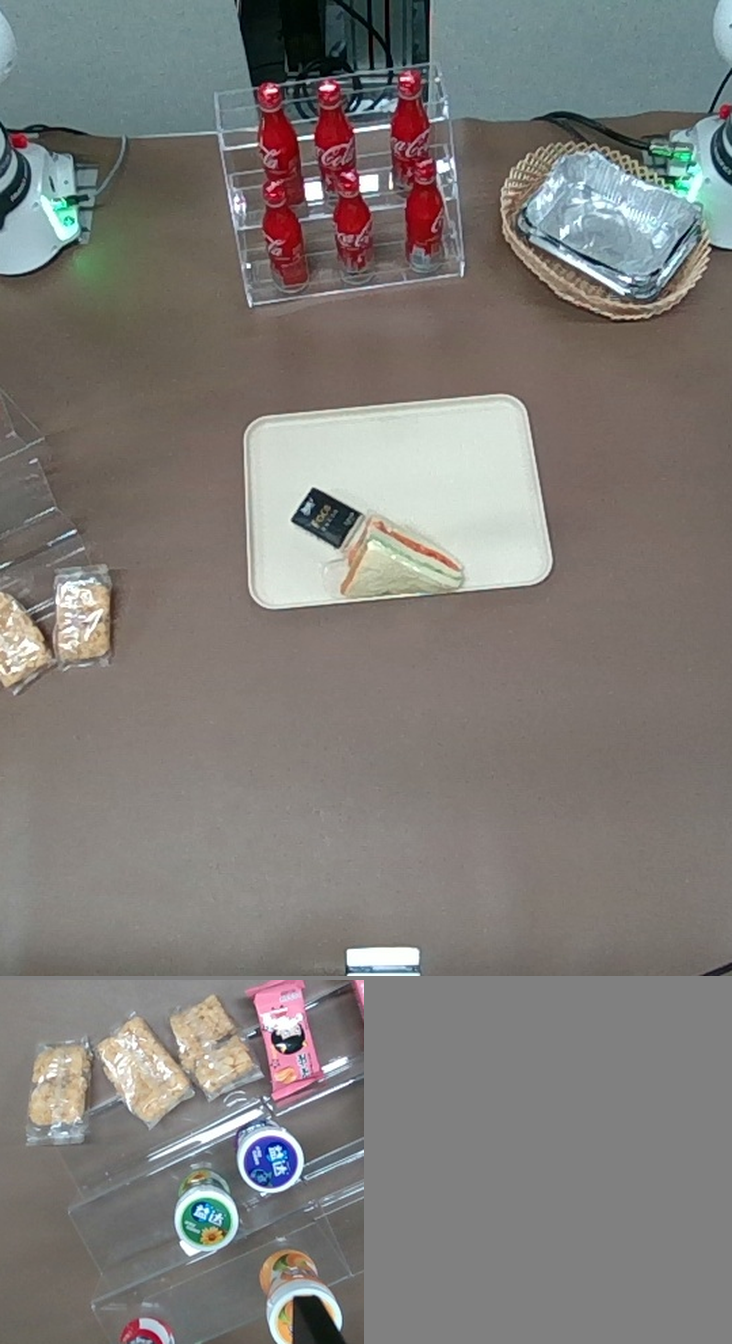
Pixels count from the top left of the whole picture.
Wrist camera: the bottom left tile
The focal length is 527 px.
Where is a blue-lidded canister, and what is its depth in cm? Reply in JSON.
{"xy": [270, 1160], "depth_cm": 44.3}
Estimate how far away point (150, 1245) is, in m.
0.632
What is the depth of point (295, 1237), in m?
0.474
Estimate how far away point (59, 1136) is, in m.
0.573
